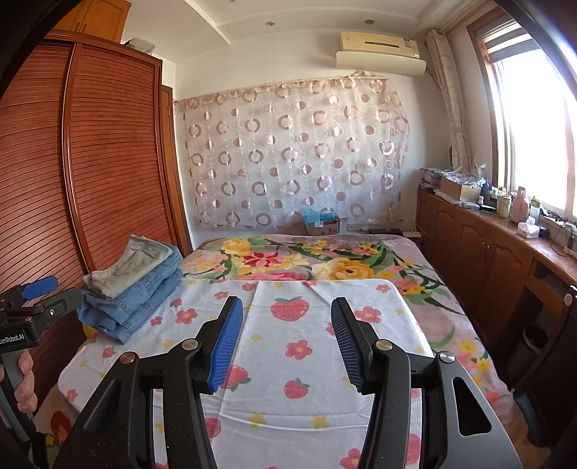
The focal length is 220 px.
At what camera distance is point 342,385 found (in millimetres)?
270

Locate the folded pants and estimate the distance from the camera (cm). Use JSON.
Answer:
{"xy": [135, 288], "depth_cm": 40.9}

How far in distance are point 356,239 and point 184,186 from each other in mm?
1840

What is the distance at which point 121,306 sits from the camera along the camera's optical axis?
367 millimetres

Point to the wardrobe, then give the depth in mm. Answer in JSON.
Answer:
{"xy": [115, 162], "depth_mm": 826}

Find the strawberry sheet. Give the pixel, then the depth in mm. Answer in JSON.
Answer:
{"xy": [296, 346], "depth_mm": 353}

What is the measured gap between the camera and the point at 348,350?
84mm

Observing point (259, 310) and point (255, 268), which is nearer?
point (259, 310)

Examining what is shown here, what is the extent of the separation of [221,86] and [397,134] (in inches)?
70.49

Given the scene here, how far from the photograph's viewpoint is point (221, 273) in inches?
44.82

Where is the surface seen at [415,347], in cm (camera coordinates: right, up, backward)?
(22.0, -16.9, -30.9)

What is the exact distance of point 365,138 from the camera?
180.7cm

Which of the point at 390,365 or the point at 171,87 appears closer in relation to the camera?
the point at 390,365

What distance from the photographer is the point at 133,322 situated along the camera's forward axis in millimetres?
383

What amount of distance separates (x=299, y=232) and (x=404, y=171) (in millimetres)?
1218

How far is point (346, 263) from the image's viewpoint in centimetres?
119.5

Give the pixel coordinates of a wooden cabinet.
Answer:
(505, 253)

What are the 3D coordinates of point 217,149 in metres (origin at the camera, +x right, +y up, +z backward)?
(-0.674, 0.980, -2.019)

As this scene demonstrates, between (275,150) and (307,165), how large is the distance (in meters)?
0.328

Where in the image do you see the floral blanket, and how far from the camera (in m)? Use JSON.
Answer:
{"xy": [307, 260], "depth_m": 1.258}

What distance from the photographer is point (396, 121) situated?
168.6 centimetres

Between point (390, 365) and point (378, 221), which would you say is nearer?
point (390, 365)
